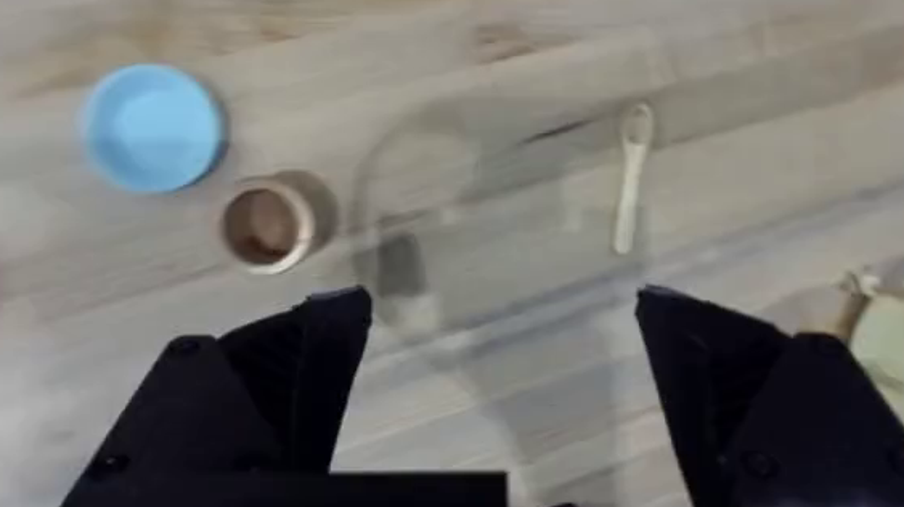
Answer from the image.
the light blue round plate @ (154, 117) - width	8.2 cm
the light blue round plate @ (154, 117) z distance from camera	37.4 cm
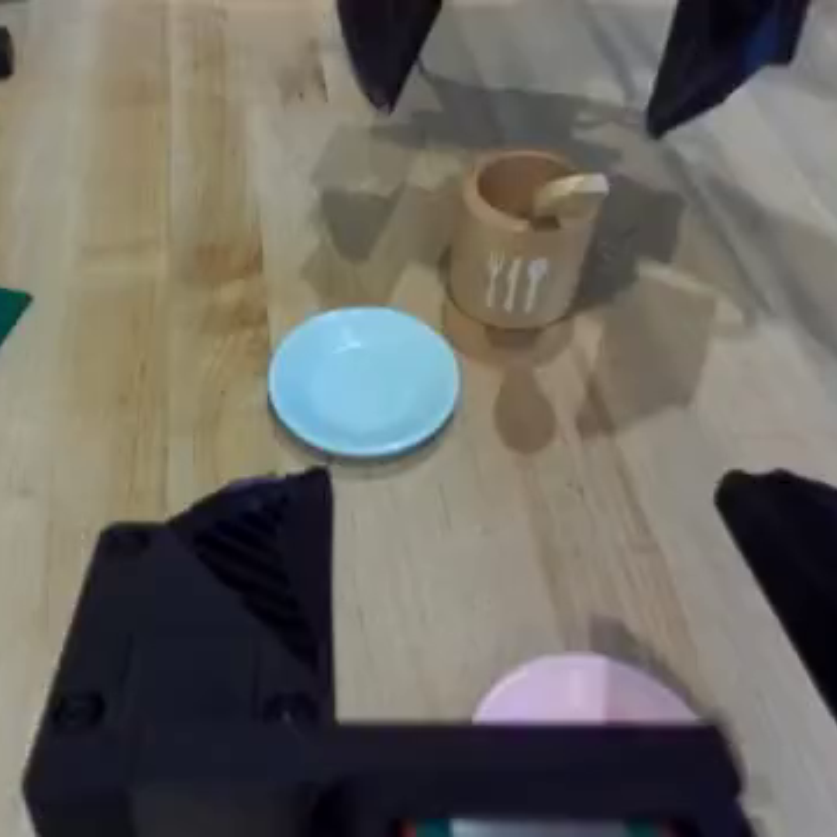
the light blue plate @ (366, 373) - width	7.9 cm
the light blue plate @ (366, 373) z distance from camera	36.3 cm
